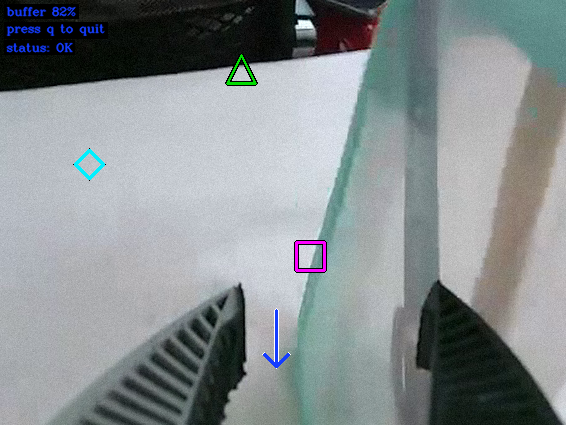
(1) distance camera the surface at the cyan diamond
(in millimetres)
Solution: 393 millimetres.
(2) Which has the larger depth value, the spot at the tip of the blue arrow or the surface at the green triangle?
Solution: The surface at the green triangle.
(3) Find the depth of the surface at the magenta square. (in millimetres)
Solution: 328 millimetres.
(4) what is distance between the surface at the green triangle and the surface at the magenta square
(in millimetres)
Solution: 213 millimetres.
